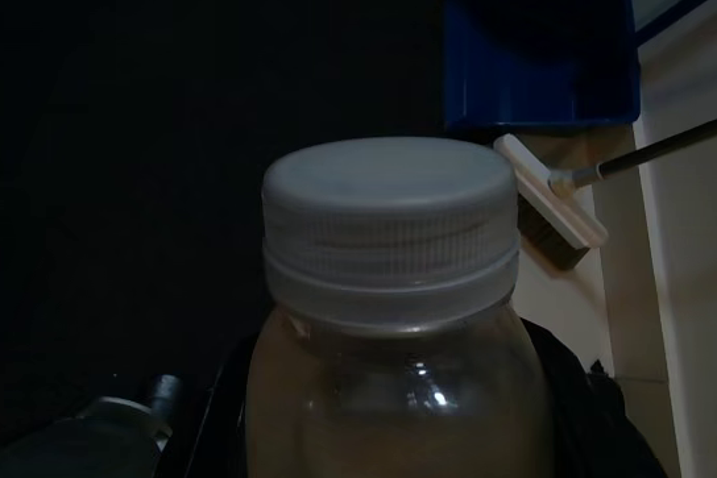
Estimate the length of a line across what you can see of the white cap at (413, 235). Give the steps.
Actual span ≈ 3.4 cm
Endpoints: (263, 240), (518, 233)
Apparent span = √((518 - 263)² + (240 - 233)²) = 255 px
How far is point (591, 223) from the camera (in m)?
0.41
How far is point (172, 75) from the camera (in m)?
0.38
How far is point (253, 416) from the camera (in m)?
0.07
